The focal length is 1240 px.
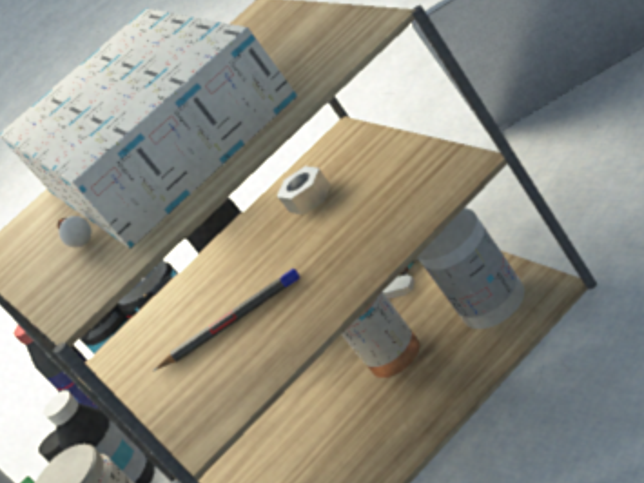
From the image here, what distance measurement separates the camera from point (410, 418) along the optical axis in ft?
3.384

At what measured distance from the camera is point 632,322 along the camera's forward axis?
973 mm

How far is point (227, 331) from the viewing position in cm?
100.8

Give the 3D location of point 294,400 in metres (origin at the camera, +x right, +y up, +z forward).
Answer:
(-0.025, -0.146, 1.145)

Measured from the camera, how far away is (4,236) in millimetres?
1029

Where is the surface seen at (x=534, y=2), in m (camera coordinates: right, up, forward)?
(0.201, 0.226, 1.172)

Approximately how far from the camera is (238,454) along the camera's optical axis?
1133mm

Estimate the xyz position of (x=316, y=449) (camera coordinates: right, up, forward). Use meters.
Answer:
(-0.005, -0.179, 1.073)

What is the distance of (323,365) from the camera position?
45.66 inches

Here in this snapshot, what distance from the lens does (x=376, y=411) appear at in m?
1.065

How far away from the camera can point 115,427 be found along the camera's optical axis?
46.26 inches

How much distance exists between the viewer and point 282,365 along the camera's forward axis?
0.925m
